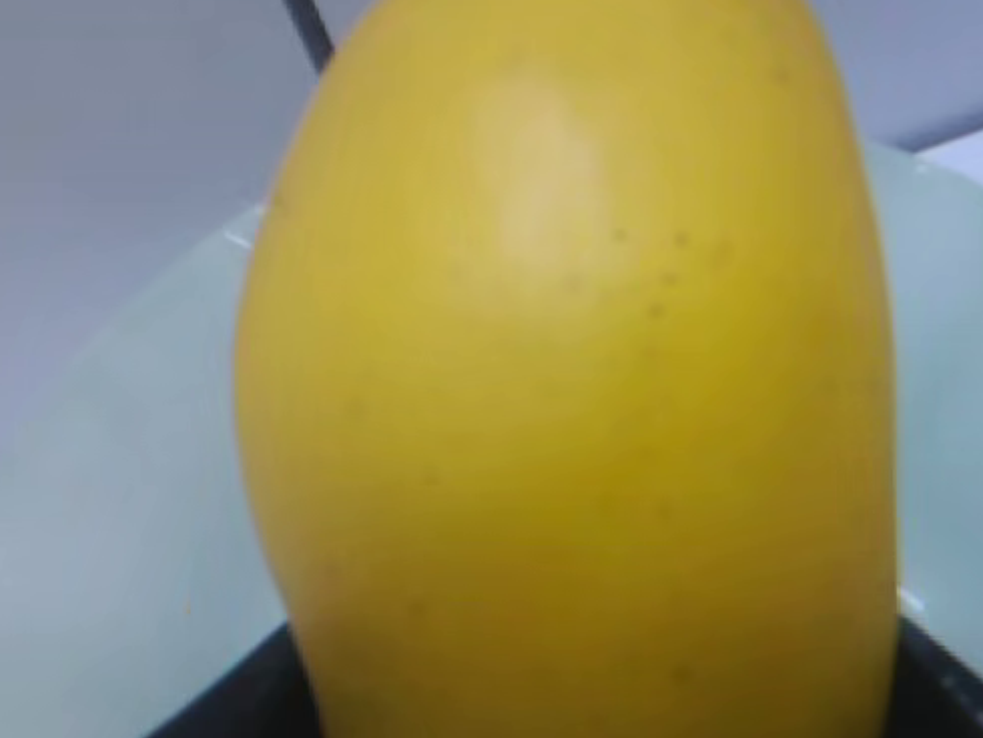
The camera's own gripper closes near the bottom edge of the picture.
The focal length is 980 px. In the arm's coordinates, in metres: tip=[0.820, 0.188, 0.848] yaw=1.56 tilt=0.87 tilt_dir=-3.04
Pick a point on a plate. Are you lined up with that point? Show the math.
Plate: at (101, 578)
Going straight down, the gripper lands at: (598, 706)
Gap right in the image ≈ -0.086 m
Gap up in the image ≈ 0.028 m
Image right, in the arm's axes = (cos(yaw), sin(yaw)) = (cos(1.56), sin(1.56)) = (0.011, 1.000)
Image up, in the arm's axes = (-sin(yaw), cos(yaw)) = (-1.000, 0.011)
Move = gap right × image right + gap up × image up = -0.086 × (0.011, 1.000) + 0.028 × (-1.000, 0.011) = (-0.029, -0.086) m
Target = tip + move = (0.820, 0.188) + (-0.029, -0.086) = (0.791, 0.102) m
Distance to move = √((-0.029)² + (-0.086)²) = 0.091 m
Lined up (within 0.02 m)? 0.091 ≥ 0.02, so no
